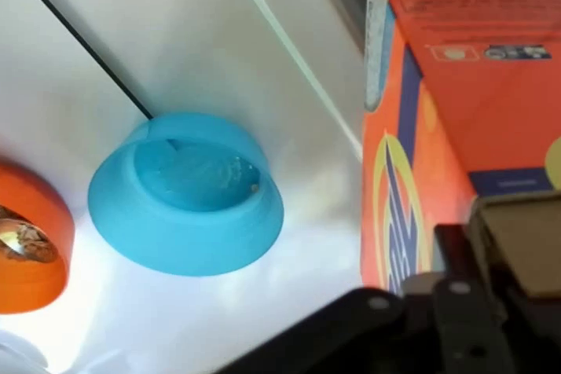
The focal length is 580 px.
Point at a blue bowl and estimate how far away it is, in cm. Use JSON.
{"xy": [186, 232], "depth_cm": 41.9}
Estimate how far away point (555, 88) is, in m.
0.19
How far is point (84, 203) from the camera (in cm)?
42.0
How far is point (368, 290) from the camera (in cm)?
12.3
